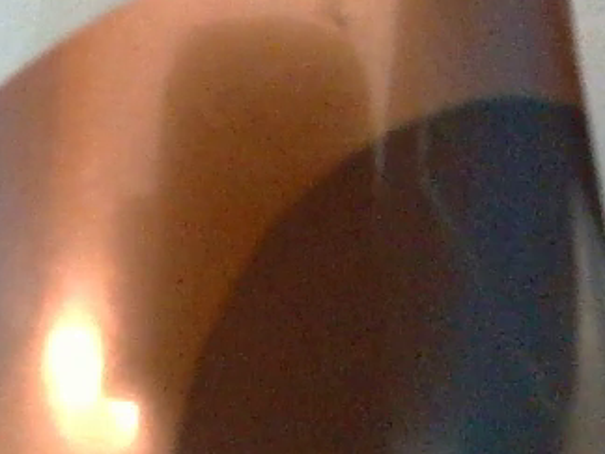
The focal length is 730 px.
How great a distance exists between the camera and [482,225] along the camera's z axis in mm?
63

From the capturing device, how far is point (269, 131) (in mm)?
57

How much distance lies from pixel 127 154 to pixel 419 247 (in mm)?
24

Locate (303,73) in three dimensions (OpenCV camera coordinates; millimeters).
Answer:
(0, -12, 58)

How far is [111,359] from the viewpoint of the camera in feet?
0.172

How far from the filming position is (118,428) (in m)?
0.052

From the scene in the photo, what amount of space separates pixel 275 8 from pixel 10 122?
2.3 centimetres

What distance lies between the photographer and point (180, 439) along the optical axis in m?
0.052

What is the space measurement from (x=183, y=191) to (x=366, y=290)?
16 millimetres

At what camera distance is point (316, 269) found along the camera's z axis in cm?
5.7

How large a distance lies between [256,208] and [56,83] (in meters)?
0.019

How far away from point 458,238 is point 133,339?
2.7 cm

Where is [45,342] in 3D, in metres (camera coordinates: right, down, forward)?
(-0.019, 0.009, 0.053)

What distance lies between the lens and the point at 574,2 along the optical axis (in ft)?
2.013

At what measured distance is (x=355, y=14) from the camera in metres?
0.060

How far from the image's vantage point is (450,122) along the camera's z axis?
0.210 feet

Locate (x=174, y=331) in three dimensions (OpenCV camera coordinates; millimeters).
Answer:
(-9, 8, 53)
